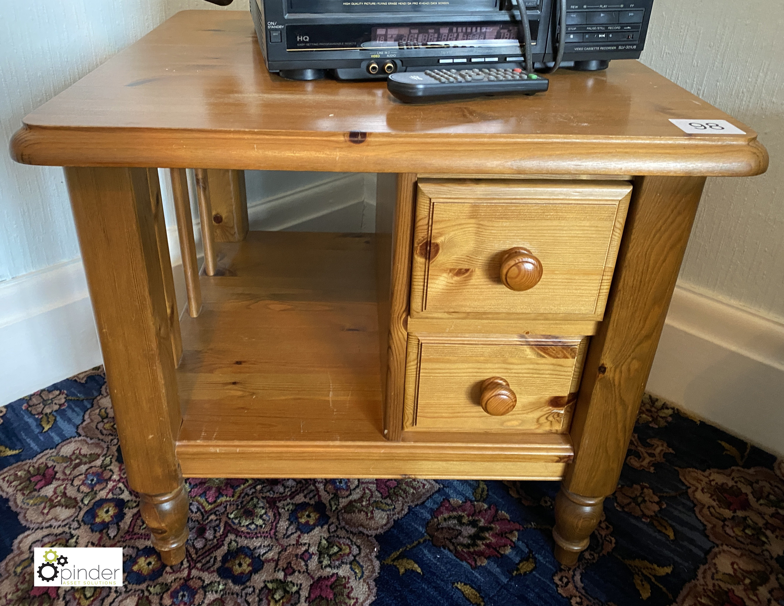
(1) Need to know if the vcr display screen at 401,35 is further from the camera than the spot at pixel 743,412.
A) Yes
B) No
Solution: B) No
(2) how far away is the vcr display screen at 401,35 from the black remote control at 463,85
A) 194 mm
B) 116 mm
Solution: B) 116 mm
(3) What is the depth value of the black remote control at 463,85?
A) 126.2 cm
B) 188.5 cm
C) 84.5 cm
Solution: C) 84.5 cm
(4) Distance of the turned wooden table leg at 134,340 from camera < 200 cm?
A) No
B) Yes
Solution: B) Yes
